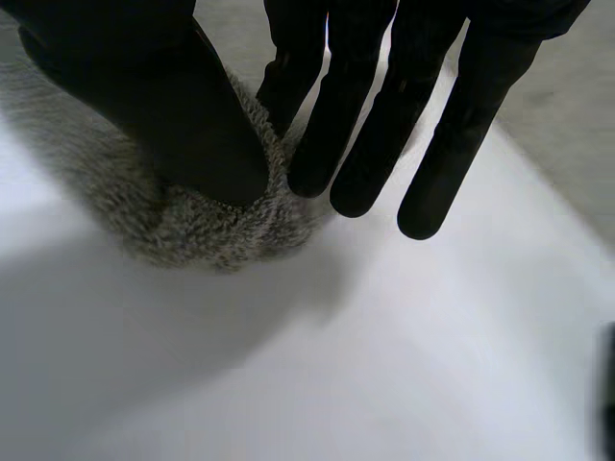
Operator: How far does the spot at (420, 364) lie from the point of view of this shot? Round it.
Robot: about 18 centimeters
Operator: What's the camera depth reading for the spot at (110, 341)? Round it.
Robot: about 11 centimeters
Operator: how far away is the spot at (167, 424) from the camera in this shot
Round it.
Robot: about 11 centimeters
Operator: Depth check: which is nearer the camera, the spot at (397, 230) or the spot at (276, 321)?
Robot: the spot at (276, 321)
